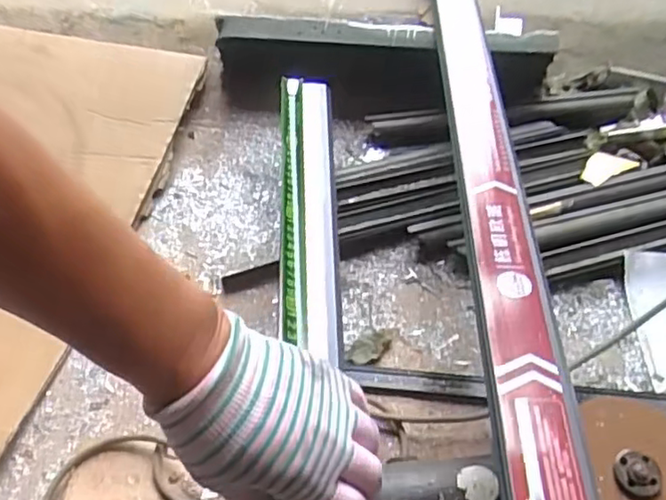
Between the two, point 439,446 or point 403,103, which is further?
point 403,103

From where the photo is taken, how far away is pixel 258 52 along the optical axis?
0.75 m

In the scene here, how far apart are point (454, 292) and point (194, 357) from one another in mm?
354

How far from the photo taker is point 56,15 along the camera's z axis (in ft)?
2.74

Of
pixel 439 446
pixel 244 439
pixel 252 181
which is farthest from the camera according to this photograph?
pixel 252 181

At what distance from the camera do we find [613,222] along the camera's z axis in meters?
0.66

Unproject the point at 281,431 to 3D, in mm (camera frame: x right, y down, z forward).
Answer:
(-28, 98, 348)

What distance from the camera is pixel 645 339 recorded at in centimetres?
59.6

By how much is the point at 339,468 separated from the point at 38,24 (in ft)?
2.47

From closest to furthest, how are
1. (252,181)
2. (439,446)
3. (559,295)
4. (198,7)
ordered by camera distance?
(439,446) < (559,295) < (252,181) < (198,7)

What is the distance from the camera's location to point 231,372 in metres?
0.35

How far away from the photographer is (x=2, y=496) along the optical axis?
50.6cm

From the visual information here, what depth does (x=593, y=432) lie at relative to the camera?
45.3 centimetres

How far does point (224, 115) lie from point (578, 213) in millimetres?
411

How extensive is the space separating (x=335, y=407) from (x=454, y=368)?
8.96 inches

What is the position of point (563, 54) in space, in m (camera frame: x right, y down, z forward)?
(0.266, -0.226, 0.771)

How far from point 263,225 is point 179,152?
0.16 meters

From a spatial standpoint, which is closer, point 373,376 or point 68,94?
point 373,376

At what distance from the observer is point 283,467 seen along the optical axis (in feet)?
1.14

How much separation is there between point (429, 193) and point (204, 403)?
1.337 feet

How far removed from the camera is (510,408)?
0.38m

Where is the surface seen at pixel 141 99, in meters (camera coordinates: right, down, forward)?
(-0.231, -0.182, 0.769)

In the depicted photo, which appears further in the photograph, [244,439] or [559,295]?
[559,295]
